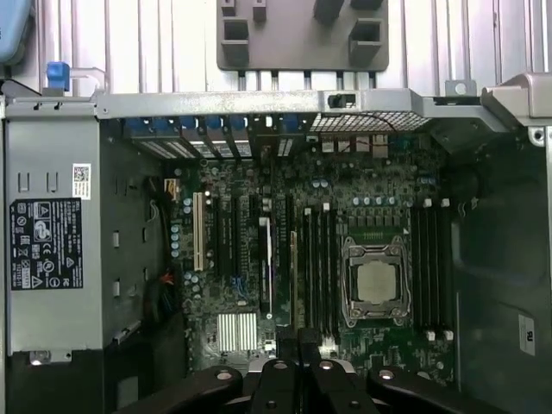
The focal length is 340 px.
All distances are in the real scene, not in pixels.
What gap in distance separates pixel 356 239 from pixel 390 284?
0.062m

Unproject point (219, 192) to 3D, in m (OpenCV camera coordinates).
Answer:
(-0.063, -0.022, 0.390)

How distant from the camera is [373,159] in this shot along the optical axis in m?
0.394

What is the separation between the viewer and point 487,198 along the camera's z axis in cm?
32.9

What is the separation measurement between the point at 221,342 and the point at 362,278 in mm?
173

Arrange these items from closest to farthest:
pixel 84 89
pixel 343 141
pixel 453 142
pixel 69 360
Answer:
1. pixel 69 360
2. pixel 453 142
3. pixel 343 141
4. pixel 84 89

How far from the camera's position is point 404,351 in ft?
1.279

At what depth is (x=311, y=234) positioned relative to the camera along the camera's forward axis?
1.275ft

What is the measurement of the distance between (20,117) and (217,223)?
204 millimetres

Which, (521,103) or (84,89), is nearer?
(521,103)

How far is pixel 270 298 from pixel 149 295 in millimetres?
131

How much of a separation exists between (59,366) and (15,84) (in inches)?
8.09

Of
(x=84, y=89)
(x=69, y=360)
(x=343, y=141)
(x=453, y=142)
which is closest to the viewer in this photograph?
(x=69, y=360)

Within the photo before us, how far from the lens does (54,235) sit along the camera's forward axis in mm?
239

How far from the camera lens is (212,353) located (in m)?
0.385

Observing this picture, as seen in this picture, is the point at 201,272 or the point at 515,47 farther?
the point at 515,47

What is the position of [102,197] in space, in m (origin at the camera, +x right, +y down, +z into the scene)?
(-0.124, -0.010, 0.244)

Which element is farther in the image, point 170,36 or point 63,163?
point 170,36

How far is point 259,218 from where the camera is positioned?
38.4cm

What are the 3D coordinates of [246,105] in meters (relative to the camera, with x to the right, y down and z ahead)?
(-0.020, -0.075, 0.240)

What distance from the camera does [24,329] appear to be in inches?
9.33

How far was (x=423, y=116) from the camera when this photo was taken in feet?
0.849

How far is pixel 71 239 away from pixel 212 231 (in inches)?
6.48
